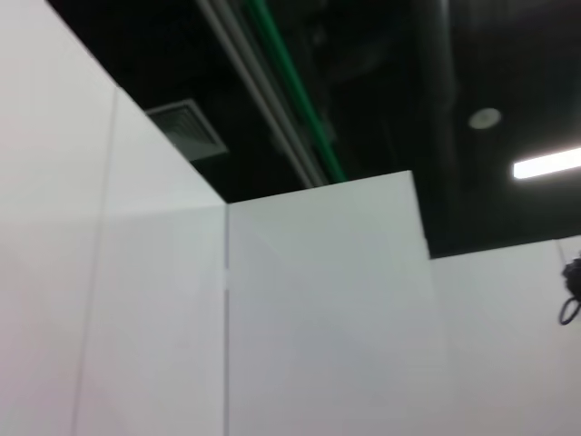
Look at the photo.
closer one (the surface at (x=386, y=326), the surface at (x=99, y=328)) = the surface at (x=99, y=328)
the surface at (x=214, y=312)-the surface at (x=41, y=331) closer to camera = the surface at (x=41, y=331)
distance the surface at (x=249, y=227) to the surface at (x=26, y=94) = 57.9 cm
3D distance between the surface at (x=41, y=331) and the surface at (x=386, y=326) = 57.0 cm
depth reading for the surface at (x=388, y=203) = 110.1 cm
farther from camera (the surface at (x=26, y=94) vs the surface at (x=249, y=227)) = the surface at (x=249, y=227)
